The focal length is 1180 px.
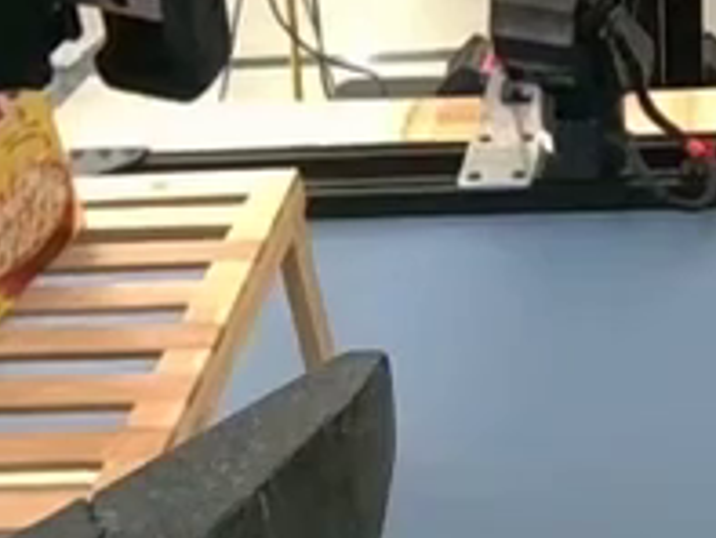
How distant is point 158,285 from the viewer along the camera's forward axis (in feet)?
1.508

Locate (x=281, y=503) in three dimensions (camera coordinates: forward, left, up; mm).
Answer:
(84, 5, -16)

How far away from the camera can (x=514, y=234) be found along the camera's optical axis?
0.757 metres

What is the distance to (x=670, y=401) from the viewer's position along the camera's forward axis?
600 millimetres

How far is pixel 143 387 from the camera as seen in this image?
410 mm

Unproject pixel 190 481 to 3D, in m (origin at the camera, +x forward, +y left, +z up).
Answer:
(0.083, 0.010, -0.014)

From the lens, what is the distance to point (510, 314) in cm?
68.8

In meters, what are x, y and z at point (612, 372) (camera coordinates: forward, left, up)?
(0.628, -0.138, -0.056)

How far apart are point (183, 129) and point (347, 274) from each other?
251mm

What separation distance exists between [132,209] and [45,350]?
9.6cm

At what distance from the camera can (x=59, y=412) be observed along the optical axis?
411 mm

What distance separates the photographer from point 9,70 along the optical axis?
1.173 feet

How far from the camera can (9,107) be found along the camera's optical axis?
1.478 feet

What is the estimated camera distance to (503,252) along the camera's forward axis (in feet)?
2.426
